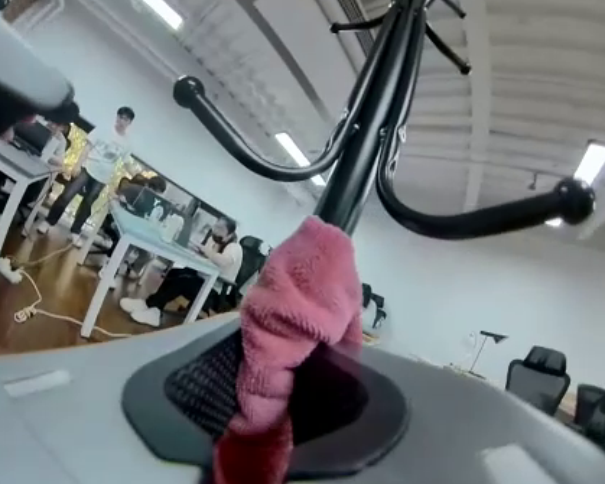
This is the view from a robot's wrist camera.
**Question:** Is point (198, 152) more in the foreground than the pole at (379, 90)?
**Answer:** No.

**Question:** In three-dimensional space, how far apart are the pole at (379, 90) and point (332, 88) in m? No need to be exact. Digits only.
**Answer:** 2.1

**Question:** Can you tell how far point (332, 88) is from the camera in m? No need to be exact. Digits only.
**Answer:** 1.8

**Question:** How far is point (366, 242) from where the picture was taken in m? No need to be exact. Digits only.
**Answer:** 3.6

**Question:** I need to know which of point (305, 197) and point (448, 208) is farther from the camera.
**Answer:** point (305, 197)

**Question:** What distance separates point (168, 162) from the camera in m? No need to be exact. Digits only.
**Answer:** 2.9

